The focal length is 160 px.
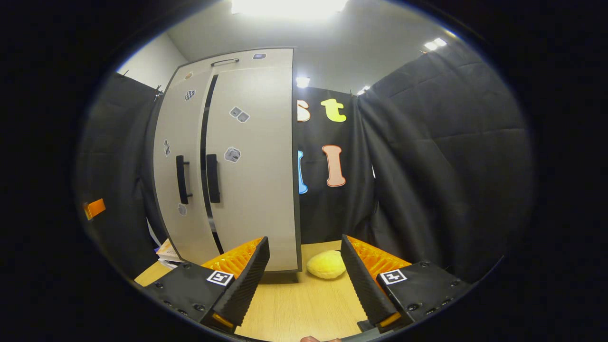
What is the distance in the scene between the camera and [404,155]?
2.509ft

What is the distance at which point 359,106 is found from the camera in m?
1.203

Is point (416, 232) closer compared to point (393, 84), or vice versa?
point (416, 232)

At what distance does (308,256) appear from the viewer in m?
0.712

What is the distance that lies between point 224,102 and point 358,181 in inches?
39.38

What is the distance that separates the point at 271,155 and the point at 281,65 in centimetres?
33.7

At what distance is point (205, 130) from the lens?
1.025 ft

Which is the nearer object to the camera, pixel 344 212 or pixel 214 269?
pixel 214 269

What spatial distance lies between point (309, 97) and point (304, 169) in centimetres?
71.6

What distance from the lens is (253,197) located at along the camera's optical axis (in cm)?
36.7

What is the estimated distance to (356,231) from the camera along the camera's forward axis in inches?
39.97

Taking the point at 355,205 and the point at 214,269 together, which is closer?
the point at 214,269

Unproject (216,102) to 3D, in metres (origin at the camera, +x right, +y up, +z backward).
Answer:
(-0.231, 0.215, -0.304)

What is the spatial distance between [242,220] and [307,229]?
2.044 ft

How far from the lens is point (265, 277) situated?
496mm

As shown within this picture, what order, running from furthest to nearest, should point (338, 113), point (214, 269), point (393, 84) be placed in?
point (338, 113), point (393, 84), point (214, 269)

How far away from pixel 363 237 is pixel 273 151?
3.341ft

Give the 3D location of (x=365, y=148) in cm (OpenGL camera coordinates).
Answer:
(47.0, 23.2, -109.9)

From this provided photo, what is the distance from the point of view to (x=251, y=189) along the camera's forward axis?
0.363m

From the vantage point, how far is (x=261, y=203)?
0.376 meters

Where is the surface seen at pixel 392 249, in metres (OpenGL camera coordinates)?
(0.575, -0.559, -0.755)

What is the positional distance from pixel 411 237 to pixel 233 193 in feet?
2.977

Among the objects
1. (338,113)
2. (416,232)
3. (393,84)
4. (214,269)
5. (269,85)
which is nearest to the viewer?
(214,269)
